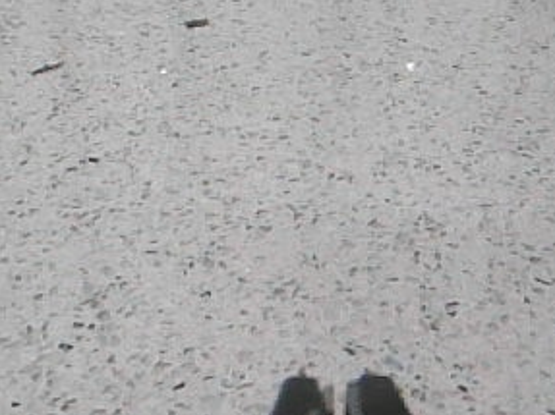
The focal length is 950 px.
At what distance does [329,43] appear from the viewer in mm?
310

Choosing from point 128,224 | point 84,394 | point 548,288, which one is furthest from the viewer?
point 128,224

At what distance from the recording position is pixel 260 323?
0.670ft

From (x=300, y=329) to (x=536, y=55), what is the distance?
14.7 cm

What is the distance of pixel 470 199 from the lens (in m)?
0.238

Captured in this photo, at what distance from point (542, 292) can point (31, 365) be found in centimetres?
10.9

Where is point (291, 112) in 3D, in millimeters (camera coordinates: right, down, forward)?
(4, -27, 275)

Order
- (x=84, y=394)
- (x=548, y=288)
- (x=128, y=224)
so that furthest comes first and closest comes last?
(x=128, y=224) > (x=548, y=288) > (x=84, y=394)

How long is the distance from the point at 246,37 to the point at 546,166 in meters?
0.114

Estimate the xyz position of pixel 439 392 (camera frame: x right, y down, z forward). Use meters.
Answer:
(0.032, 0.036, 0.187)

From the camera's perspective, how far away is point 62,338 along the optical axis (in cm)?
20.2

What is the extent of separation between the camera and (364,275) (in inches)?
8.49

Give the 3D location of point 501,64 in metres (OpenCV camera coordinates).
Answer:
(0.071, -0.045, 0.297)

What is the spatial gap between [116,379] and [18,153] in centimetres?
9.1

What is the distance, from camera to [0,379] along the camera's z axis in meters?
0.194

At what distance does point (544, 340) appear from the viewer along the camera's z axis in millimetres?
197

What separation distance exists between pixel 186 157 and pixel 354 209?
0.164ft

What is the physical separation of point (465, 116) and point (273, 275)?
0.287ft

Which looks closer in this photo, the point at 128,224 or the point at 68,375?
the point at 68,375

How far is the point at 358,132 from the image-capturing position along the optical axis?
0.265 metres

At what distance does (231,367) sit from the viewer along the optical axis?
194 millimetres
